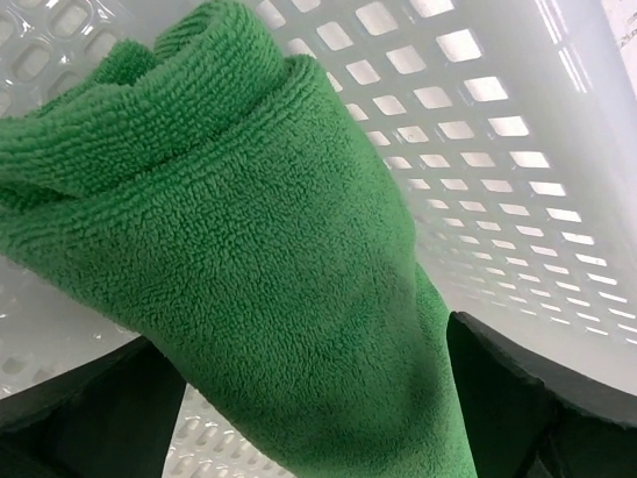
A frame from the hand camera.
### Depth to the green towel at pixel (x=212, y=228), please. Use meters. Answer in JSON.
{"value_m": 0.078}

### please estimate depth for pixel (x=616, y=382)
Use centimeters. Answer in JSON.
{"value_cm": 17.3}

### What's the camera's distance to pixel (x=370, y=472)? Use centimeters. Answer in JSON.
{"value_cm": 12.7}

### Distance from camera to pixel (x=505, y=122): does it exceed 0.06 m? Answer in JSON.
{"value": true}

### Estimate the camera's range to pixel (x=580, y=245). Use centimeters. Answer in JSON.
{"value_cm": 11.5}

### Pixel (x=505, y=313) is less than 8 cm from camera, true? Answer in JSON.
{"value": false}

